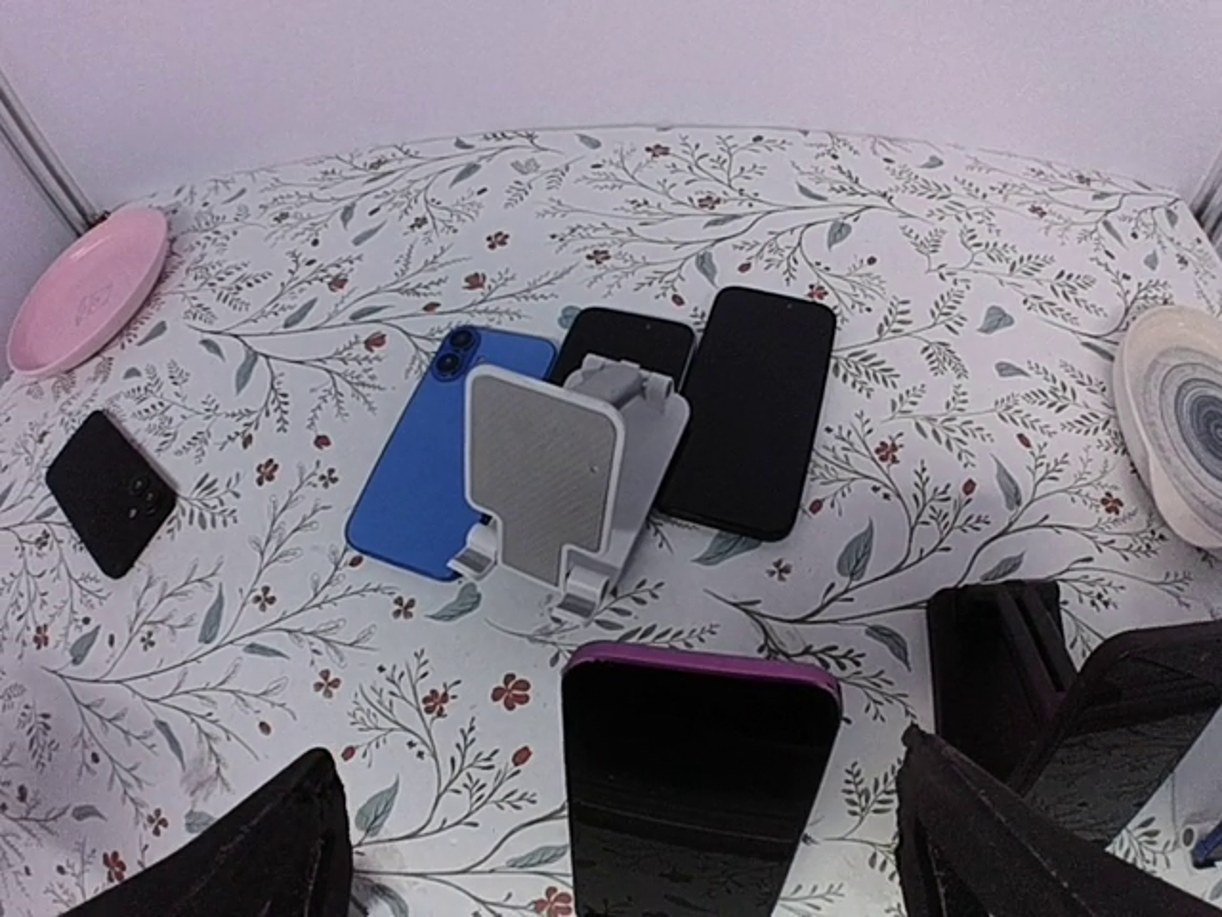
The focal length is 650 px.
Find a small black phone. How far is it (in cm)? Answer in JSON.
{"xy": [111, 495], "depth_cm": 34.0}
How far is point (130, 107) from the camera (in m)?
0.453
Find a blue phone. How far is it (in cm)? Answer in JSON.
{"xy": [413, 516], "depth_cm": 31.4}
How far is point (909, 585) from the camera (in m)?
0.278
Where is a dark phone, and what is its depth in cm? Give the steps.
Pixel: (757, 377)
Endpoints: (685, 399), (816, 427)
Apparent size = √((816 − 685)² + (427 − 399)²) = 134 px
Physical size ≈ 6.8 cm
Depth = focal length × physical size ÷ apparent size = 650 × 6.8 ÷ 134 = 33.0 cm
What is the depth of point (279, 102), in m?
0.467
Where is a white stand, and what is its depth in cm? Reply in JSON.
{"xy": [566, 463], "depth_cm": 23.6}
